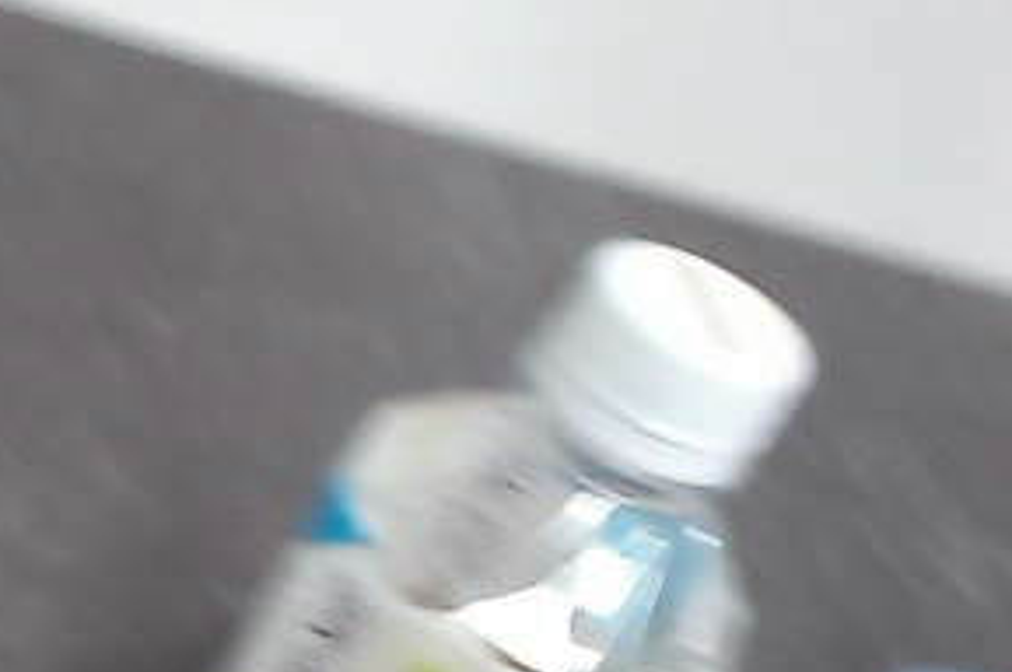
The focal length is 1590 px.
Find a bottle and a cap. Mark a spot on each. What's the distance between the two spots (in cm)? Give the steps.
Bottle: at (491, 638), depth ~ 20.2 cm
Cap: at (663, 362), depth ~ 19.4 cm
Difference across the image ~ 4.0 cm
Depth difference = 20.2 - 19.4 = 0.8 cm
Total distance = sqrt(difference across the image**2 + depth difference**2) = sqrt(4.0**2 + 0.8**2) = 4.1 cm
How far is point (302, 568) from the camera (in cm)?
22.3
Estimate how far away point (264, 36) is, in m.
0.717
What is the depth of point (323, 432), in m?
0.533
